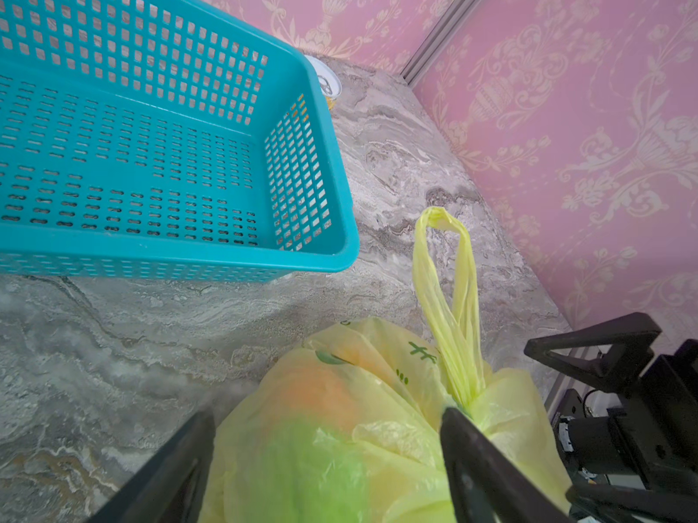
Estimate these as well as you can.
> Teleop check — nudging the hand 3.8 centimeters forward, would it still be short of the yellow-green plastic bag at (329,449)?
No.
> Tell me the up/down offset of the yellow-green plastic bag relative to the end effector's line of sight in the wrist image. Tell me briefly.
Looks like 5.4 centimeters down.
